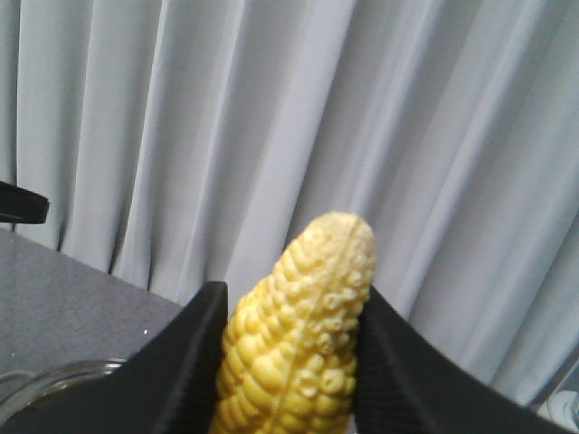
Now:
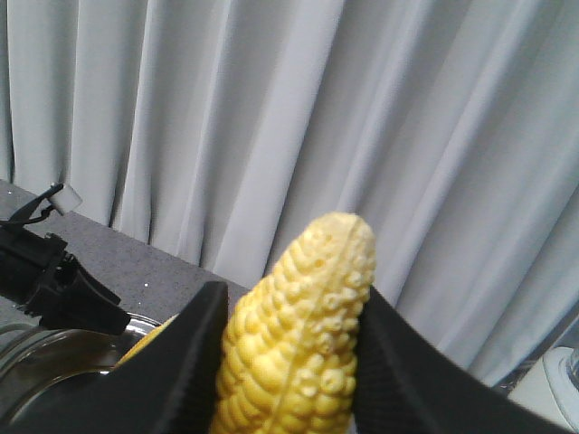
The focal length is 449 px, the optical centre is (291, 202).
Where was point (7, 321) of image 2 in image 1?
[6, 370]
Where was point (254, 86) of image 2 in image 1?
[254, 134]
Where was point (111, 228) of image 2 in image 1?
[111, 274]
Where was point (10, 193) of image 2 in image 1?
[11, 241]
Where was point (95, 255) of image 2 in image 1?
[95, 302]
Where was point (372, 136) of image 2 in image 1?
[368, 182]
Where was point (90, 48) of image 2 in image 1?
[97, 100]
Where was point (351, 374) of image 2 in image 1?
moved
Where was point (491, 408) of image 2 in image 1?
on the gripper
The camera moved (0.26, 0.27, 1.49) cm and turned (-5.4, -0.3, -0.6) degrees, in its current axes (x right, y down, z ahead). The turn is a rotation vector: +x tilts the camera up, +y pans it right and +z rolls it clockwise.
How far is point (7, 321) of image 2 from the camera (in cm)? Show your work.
In image 1: (6, 370)
Lens distortion: small
With the camera's turn undone = (6, 370) rotated by (5.4, 0.3, 0.6) degrees = (16, 320)
Parallax in x = 16 − 7 = 9 px, too small to triangulate
Depth by eye ≈ 69.1 cm
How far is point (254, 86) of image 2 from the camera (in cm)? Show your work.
In image 1: (254, 134)
Lens distortion: small
With the camera's turn undone = (254, 134) rotated by (5.4, 0.3, 0.6) degrees = (257, 90)
Parallax in y = 90 − 86 = 4 px, too small to triangulate
Depth by eye ≈ 72.1 cm
